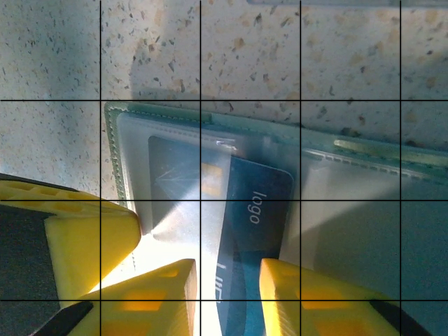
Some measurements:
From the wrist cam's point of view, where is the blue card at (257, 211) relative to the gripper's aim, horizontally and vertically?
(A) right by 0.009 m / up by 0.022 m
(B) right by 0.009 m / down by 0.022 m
A
